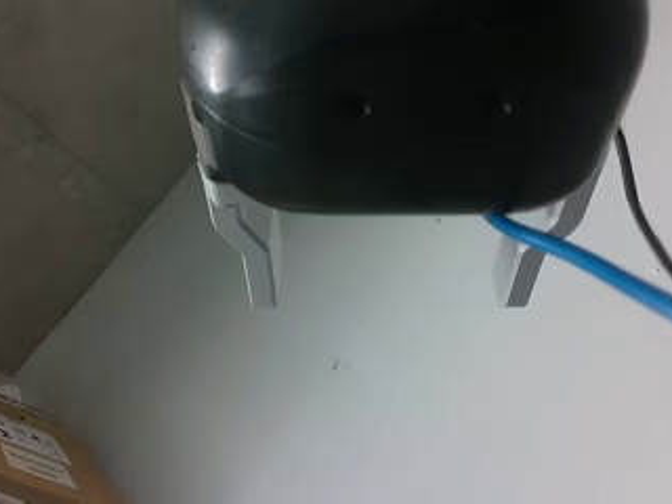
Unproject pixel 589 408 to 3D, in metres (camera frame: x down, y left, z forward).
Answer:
(0.230, -0.372, 0.933)

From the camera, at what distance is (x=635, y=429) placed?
2.871ft

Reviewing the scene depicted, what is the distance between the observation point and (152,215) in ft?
7.205

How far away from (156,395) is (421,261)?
0.740m

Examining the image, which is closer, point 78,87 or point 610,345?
point 610,345

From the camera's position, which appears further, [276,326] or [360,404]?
[276,326]

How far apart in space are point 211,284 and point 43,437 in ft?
1.796

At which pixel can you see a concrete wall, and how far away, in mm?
[13, 190], 1937 mm

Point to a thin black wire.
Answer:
[645, 221]

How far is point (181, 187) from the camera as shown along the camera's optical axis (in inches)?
86.27

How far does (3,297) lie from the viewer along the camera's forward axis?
1.988 m

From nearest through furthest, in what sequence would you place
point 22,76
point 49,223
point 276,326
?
1. point 276,326
2. point 22,76
3. point 49,223

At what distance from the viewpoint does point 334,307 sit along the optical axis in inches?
55.05

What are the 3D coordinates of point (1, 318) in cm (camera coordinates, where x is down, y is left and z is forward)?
(20.7, 104.5, 199.9)

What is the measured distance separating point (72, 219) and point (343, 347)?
1.182 m

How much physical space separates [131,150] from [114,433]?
98.1cm

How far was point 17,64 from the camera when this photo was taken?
6.132 ft

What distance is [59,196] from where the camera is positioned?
6.647ft

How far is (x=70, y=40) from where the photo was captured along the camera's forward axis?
1937 mm
